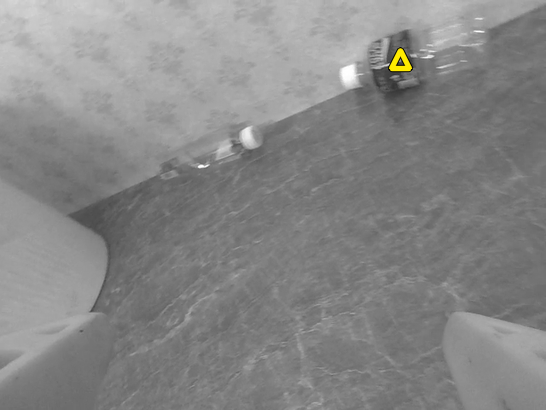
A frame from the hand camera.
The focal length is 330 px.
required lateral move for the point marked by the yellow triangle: right
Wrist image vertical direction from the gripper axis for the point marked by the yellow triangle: up
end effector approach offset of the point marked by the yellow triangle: 0.336 m
